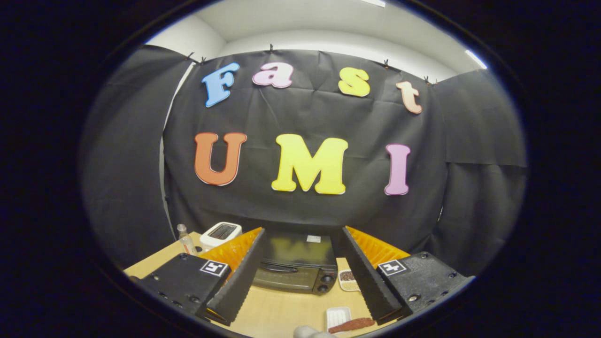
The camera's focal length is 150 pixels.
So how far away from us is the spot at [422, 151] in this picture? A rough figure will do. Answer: 660 mm
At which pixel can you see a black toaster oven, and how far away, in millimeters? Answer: [296, 265], 331 mm
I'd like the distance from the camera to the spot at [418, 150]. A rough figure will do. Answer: 659 mm
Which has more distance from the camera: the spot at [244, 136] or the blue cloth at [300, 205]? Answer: Not in this picture
